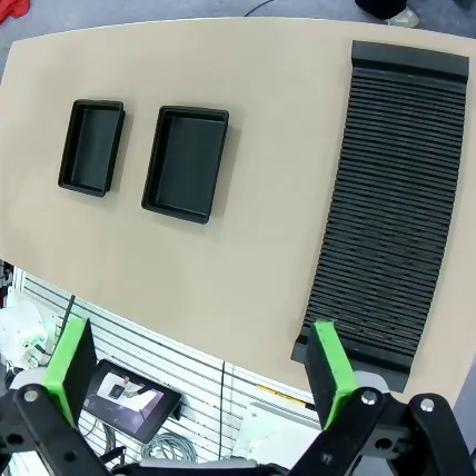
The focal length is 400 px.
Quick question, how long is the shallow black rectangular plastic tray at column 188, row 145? 190 millimeters
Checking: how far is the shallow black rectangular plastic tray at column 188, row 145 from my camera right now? 696 millimeters
